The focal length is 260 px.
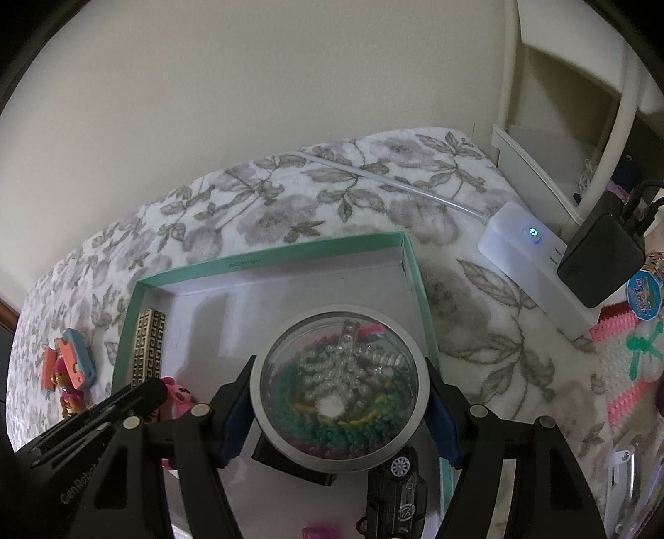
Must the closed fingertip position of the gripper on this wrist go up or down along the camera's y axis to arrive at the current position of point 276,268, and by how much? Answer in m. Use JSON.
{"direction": "up", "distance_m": 0.054}

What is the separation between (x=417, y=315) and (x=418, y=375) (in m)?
0.073

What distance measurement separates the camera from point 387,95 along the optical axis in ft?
0.826

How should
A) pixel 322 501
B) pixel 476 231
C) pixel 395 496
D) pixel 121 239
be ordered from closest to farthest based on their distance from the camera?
pixel 395 496
pixel 322 501
pixel 476 231
pixel 121 239

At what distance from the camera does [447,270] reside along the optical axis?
0.571 ft

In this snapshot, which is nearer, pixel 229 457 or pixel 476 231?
pixel 229 457

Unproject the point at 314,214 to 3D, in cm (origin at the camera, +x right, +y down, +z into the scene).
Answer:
(-2.0, -6.9, 22.1)

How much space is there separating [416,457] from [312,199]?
0.725 feet

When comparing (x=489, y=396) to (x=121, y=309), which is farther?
(x=121, y=309)

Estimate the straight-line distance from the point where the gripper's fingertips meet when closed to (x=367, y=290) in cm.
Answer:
6.1

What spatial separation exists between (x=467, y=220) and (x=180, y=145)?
369mm

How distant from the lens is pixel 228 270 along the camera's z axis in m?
0.181

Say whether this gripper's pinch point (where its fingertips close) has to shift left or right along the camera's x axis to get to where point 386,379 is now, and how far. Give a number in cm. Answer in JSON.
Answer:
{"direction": "right", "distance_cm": 1.8}

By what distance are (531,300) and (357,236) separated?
14.0cm

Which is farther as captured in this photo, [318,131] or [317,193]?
[318,131]

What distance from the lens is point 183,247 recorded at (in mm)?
232

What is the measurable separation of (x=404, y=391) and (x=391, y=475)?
46mm

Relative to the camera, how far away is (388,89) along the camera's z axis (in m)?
0.244

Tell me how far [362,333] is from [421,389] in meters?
0.032

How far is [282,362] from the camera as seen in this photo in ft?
0.327

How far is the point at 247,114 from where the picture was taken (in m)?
0.255

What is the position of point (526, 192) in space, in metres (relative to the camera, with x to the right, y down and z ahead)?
(0.263, -0.138, 0.262)

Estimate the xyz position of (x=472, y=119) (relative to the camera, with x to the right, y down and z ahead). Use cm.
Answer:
(20.1, -25.5, 27.4)

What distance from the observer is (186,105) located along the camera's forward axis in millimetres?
222

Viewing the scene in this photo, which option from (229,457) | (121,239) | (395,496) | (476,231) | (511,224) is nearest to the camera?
(229,457)

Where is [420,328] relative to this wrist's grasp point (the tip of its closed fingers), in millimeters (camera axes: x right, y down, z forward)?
(51, -13, 24)

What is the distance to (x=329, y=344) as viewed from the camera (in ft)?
0.331
